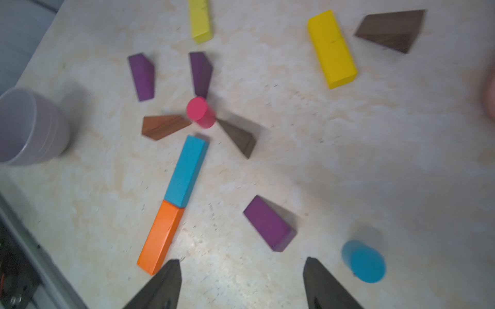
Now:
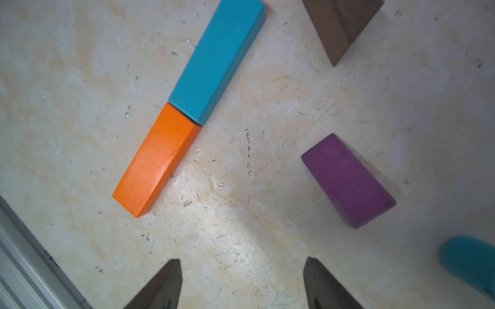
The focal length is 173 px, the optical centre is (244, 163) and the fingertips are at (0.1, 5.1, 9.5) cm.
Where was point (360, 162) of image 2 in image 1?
[273, 209]
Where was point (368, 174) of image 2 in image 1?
[277, 216]
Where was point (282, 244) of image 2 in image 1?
[244, 274]
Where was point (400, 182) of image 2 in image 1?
[303, 215]
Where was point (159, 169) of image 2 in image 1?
[163, 240]
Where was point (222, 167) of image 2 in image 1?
[200, 229]
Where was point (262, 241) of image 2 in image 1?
[232, 275]
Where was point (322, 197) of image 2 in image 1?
[260, 235]
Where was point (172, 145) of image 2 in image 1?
[168, 223]
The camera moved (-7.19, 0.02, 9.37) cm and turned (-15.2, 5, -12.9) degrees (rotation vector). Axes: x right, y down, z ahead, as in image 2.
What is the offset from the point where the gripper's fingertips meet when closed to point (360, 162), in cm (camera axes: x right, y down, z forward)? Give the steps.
Match in image 1: (273, 209)
Lens distortion: small
With the camera's turn undone = (273, 209) rotated by (15.2, -5, 12.9) degrees = (251, 166)
Disparity in x = 251 − 360 = -109 px
Pixels from centre = 251 − 244 = 7 px
Depth = (focal length × move right − pixels from centre × move ahead) ÷ disparity = (173 × (-7.19) − 7 × 9.37) ÷ (-109) = (-1243.87 − 65.59) ÷ (-109) = -1309.46 ÷ (-109) = 12.0 cm
Right of the camera = (x − centre x) × depth ÷ focal length = (360 − 244) × 12.0 ÷ 173 = 8.0 cm
Down from the camera = (y − centre y) × depth ÷ focal length = (162 − 163) × 12.0 ÷ 173 = -0.1 cm
Offset = (right, down, depth) − fingertips = (8.0, -0.1, 12.0) − (0.1, 5.1, 9.5) = (7.9, -5.2, 2.5) cm
Would closing now pinch that exact spot? no
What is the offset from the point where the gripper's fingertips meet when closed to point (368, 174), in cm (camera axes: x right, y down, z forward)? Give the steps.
Match in image 1: (277, 216)
Lens distortion: small
With the camera's turn undone = (277, 216) rotated by (15.2, -5, 12.9) degrees = (254, 173)
Disparity in x = 254 − 368 = -114 px
Pixels from centre = 254 − 244 = 10 px
Depth = (focal length × move right − pixels from centre × move ahead) ÷ disparity = (173 × (-7.19) − 10 × 9.37) ÷ (-114) = (-1243.87 − 93.7) ÷ (-114) = -1337.57 ÷ (-114) = 11.7 cm
Right of the camera = (x − centre x) × depth ÷ focal length = (368 − 244) × 11.7 ÷ 173 = 8.4 cm
Down from the camera = (y − centre y) × depth ÷ focal length = (174 − 163) × 11.7 ÷ 173 = 0.7 cm
Offset = (right, down, depth) − fingertips = (8.4, 0.7, 11.7) − (0.1, 5.1, 9.5) = (8.3, -4.4, 2.2) cm
Would closing now pinch that exact spot? no
